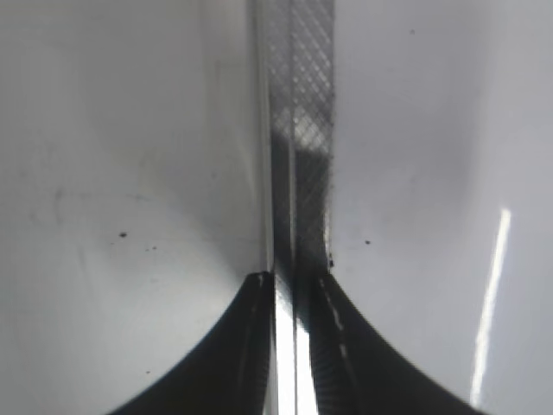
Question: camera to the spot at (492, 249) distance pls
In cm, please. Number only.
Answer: 13.6

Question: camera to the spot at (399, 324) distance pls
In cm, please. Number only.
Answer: 14.2

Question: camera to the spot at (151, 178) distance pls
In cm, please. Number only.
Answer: 11.9

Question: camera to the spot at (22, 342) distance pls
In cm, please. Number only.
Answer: 13.1

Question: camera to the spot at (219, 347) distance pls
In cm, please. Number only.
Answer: 8.0

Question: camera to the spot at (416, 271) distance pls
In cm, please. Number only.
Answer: 13.6

